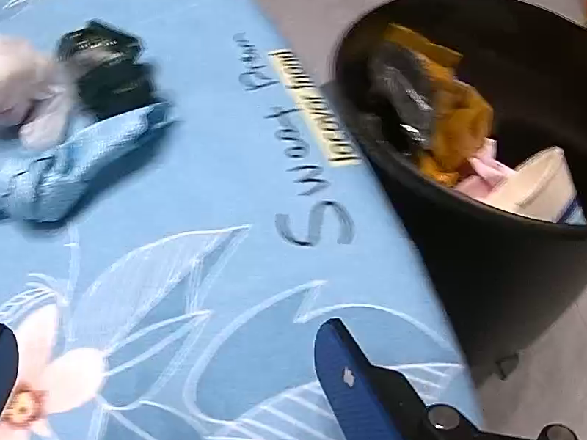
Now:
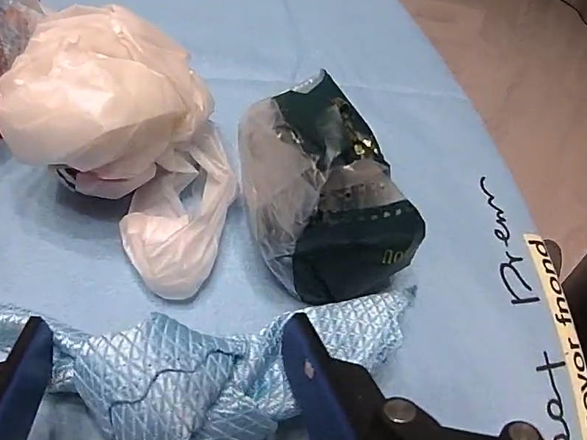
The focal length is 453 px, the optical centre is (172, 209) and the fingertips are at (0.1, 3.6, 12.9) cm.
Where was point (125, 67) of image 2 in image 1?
out of view
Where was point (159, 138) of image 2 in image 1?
[21, 83]
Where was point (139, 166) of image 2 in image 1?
[15, 99]
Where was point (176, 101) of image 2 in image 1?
[23, 65]
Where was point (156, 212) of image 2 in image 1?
[34, 119]
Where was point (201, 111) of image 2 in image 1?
[45, 65]
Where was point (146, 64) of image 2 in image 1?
[5, 54]
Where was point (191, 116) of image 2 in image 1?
[38, 69]
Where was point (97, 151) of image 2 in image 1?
out of view
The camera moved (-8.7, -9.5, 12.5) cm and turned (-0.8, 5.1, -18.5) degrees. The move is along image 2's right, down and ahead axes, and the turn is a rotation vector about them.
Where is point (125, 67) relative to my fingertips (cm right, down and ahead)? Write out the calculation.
Same point in image 1: out of view, so can't triangulate
Depth by eye ≈ 13.6 cm
Right of the camera ≈ -1.5 cm
Down from the camera ≈ -4.4 cm
Offset = (right, down, depth) - fingertips = (-1.5, -4.4, 13.6) - (0.1, 3.6, 12.9) = (-1.6, -8.0, 0.7) cm
Between the fingers? no
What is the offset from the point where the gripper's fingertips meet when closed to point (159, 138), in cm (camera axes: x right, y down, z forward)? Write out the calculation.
Same point in image 1: (21, 83)
Lens distortion: too large to triangulate
Depth by eye ≈ 14.4 cm
Right of the camera = (x - centre x) × depth / focal length = (159 - 172) × 14.4 / 453 = -0.4 cm
Down from the camera = (y - centre y) × depth / focal length = (138 - 209) × 14.4 / 453 = -2.3 cm
Offset = (right, down, depth) - fingertips = (-0.4, -2.3, 14.4) - (0.1, 3.6, 12.9) = (-0.5, -5.9, 1.5) cm
Between the fingers? no
